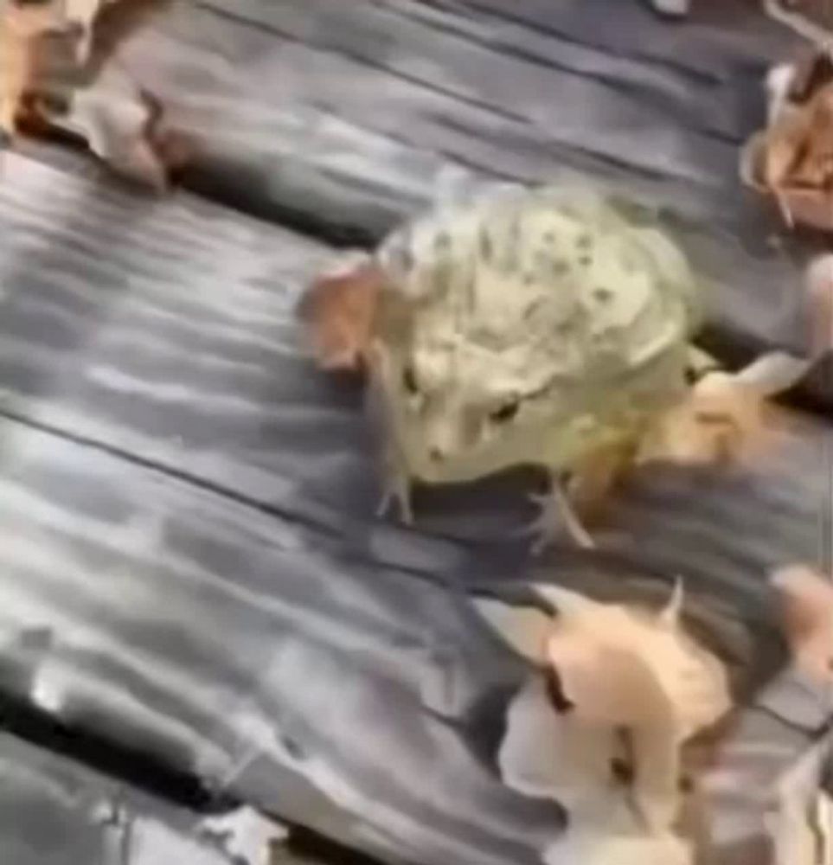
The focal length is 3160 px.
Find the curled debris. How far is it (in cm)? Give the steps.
Position in the image: (605, 710)
Endpoints: (577, 593), (637, 845)
Size in pixels = sqrt((637 - 577)^2 + (845 - 593)^2) = 259 px
Physical size ≈ 5.0 cm
Depth = focal length * physical size / size in pixels = 3160 * 5.0 / 259 = 61.0 cm
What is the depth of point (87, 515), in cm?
64.7
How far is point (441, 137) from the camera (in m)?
0.685
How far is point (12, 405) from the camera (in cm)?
66.1
